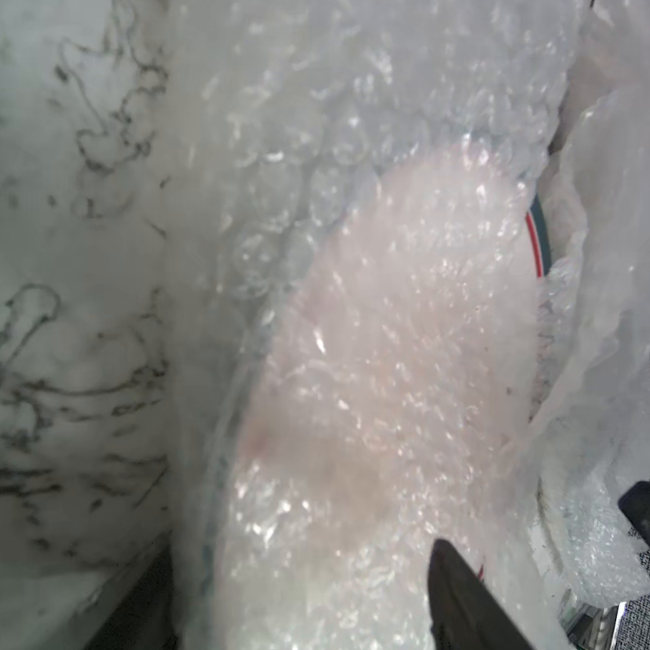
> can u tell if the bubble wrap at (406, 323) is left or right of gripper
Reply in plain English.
To grasp the bubble wrap at (406, 323), the jaws have to slide right.
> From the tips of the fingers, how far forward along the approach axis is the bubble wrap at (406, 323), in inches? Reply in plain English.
Counting only the direction the gripper points, the bubble wrap at (406, 323) is ahead of the jaw tips by 1.6 in.
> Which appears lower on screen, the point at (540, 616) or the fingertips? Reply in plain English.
In the image, the point at (540, 616) appears lower than the fingertips.
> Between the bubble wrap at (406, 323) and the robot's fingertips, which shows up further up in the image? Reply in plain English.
In the image, the bubble wrap at (406, 323) appears further up.
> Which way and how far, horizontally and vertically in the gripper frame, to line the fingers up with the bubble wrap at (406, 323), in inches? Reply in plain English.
To line the gripper up with the bubble wrap at (406, 323) in its own frame, it should move 1.1 in to the right and 1.3 in up.
